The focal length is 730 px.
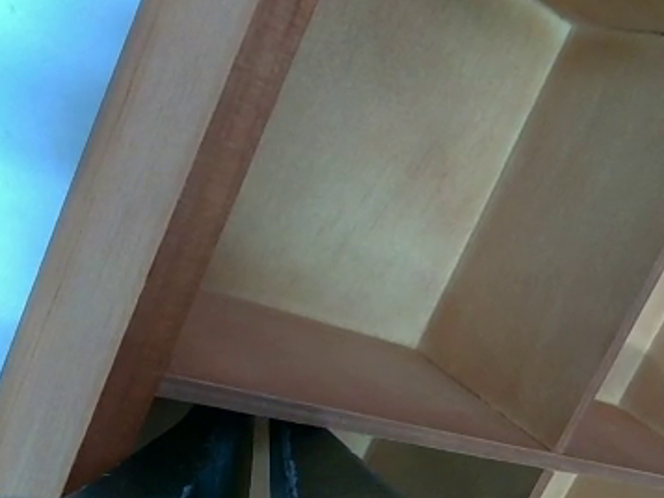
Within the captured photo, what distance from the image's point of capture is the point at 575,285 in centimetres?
14.3

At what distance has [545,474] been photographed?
0.455 feet

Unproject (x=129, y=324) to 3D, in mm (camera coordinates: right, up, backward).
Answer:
(-24, -9, -86)

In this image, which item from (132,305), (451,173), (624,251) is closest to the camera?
(132,305)

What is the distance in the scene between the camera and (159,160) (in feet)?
0.299

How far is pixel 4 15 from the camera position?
4.43 inches

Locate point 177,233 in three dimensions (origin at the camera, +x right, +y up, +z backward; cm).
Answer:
(-1.8, 0.2, -8.6)

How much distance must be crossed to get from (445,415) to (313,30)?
0.074 metres

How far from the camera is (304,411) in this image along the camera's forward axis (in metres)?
0.106

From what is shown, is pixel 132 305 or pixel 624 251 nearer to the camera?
pixel 132 305

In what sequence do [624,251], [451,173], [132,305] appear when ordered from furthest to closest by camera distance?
1. [451,173]
2. [624,251]
3. [132,305]

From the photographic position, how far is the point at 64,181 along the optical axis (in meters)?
0.124

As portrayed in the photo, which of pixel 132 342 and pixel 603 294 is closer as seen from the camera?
pixel 132 342

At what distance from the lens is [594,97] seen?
0.152m

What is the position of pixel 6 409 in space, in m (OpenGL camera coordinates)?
(-0.054, -0.027, -0.117)

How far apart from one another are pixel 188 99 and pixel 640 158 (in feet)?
0.299

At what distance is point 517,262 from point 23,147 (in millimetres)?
99

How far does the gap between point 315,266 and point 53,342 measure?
0.060 metres

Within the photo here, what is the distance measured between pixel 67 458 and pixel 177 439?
0.050 ft

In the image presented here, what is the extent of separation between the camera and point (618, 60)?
150 millimetres

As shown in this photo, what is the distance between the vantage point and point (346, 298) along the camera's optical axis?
0.515 feet

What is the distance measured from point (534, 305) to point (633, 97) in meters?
0.044

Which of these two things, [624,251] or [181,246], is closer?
[181,246]
